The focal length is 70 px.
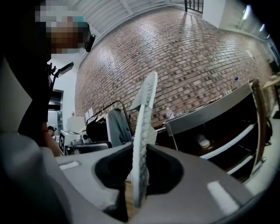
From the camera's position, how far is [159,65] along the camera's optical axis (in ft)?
2.833

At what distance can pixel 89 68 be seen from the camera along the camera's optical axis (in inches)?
69.99

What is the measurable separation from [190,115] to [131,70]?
3.742 ft

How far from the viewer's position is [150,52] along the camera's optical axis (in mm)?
929

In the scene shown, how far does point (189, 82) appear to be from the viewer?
70.1 centimetres

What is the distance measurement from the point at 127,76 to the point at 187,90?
96.6 cm

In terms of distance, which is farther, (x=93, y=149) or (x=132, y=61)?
(x=132, y=61)

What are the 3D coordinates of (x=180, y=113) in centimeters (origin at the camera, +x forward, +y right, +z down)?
(73.8, 48.7, 2.5)

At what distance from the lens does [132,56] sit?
3.511ft

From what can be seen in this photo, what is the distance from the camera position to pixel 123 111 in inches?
41.58

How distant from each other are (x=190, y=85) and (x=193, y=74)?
0.183 meters

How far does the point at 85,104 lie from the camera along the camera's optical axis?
161.8 centimetres

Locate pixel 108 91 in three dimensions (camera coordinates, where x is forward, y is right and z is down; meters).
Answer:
(1.229, -0.648, -0.412)

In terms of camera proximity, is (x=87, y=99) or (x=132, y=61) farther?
(x=87, y=99)

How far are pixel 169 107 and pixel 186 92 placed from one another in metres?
0.294

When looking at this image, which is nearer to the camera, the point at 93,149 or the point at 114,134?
the point at 93,149

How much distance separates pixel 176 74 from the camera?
768 mm
